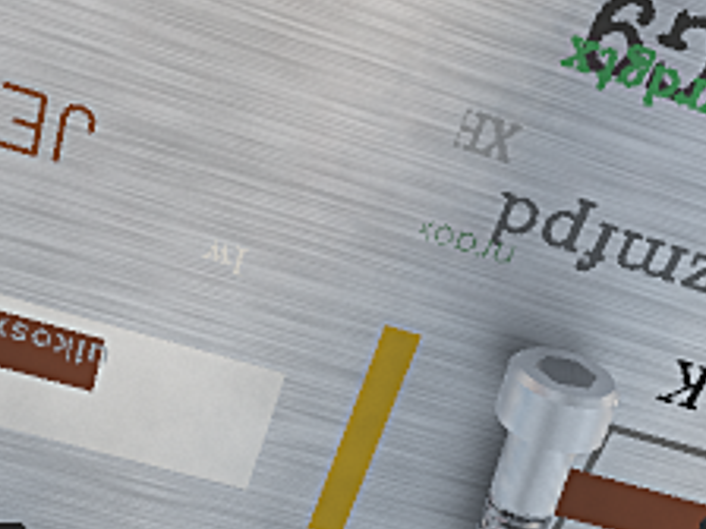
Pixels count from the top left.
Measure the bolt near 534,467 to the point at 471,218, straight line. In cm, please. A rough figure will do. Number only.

6

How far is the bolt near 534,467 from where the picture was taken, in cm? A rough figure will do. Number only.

22

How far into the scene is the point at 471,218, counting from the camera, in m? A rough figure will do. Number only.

0.22

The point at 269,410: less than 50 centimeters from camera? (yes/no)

yes

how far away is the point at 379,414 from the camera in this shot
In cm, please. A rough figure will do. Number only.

23

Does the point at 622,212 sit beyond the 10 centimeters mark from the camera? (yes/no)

yes

